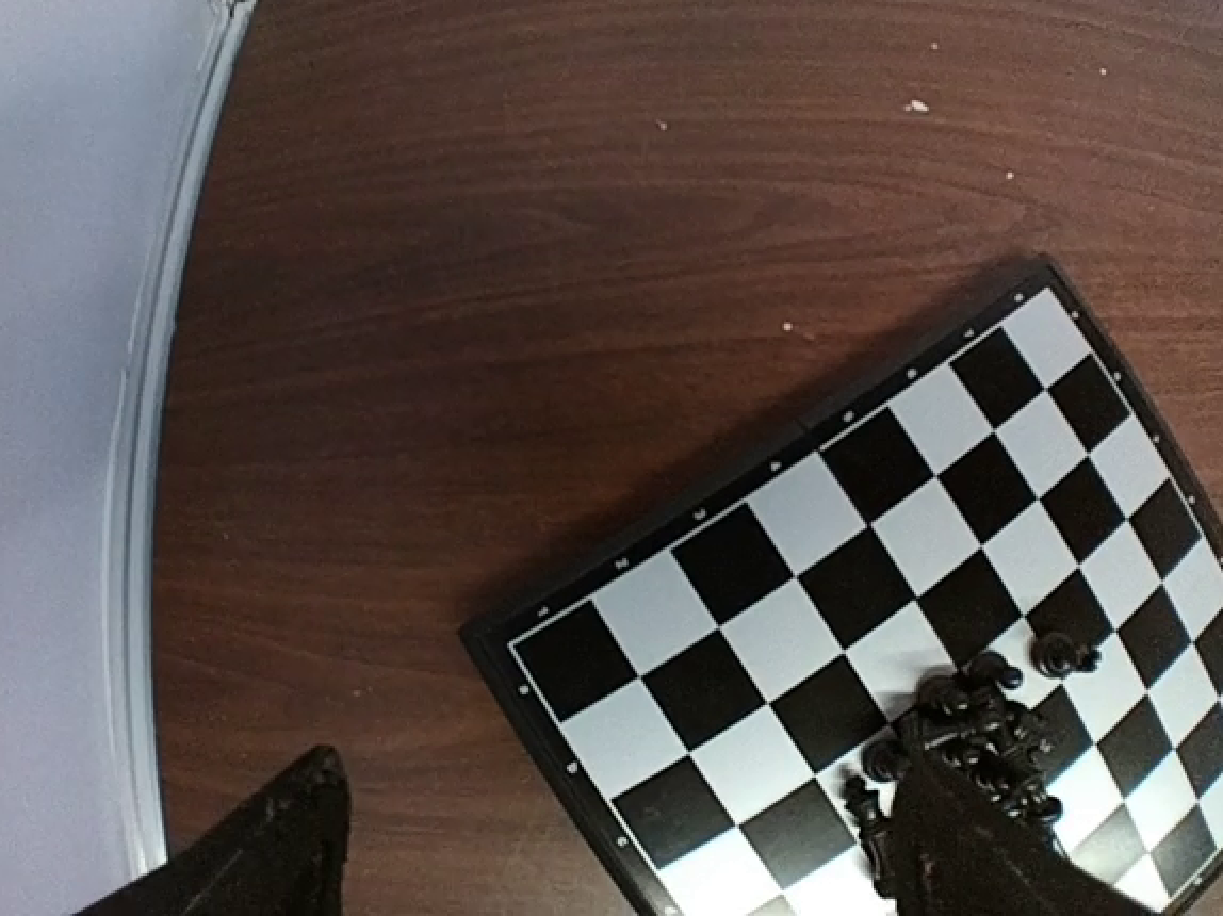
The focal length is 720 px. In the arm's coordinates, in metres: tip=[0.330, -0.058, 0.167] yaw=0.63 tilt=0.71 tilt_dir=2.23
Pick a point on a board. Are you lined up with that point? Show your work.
Board: pixel (768, 597)
Going straight down, the gripper lands at: (634, 701)
Gap right in the image: about 0.045 m
Gap up in the image: about 0.035 m
Image right, in the arm's axes = (cos(yaw), sin(yaw)) = (cos(0.63), sin(0.63)) = (0.808, 0.589)
Image up, in the arm's axes = (-sin(yaw), cos(yaw)) = (-0.589, 0.808)
Move = gap right * image right + gap up * image up = 0.045 * (0.808, 0.589) + 0.035 * (-0.589, 0.808) = (0.016, 0.055) m
Target = tip + move = (0.330, -0.058) + (0.016, 0.055) = (0.346, -0.003) m
Length of the move = sqrt(0.016^2 + 0.055^2) = 0.057 m
Lined up (within 0.02 m)? 0.057 >= 0.02, so no
